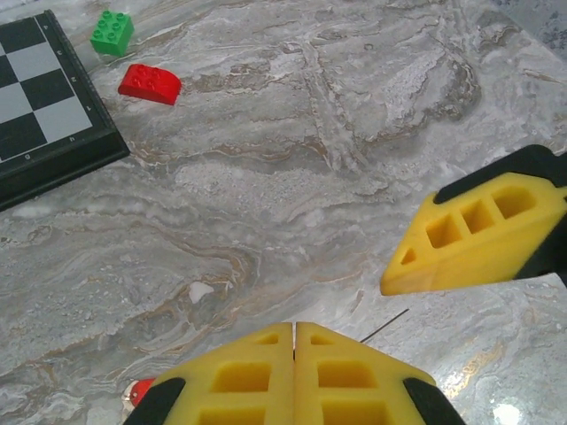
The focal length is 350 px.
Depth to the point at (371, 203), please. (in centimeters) 37 centimeters
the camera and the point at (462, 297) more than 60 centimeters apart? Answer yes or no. No
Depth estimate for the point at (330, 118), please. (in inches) 16 inches
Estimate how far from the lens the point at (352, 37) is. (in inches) 18 inches
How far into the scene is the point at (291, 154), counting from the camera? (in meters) 0.39 meters
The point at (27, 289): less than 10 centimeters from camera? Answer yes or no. No
